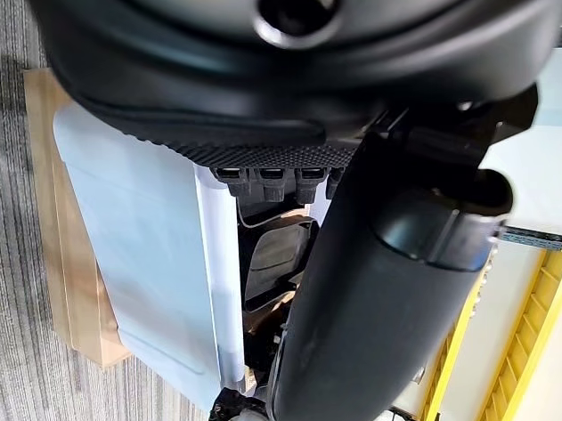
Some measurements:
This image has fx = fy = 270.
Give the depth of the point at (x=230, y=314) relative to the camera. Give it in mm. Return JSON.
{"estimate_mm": 293}
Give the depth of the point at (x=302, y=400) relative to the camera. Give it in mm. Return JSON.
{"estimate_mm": 88}
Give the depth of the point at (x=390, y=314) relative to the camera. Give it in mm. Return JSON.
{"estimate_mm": 63}
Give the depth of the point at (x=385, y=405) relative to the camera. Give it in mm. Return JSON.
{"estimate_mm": 78}
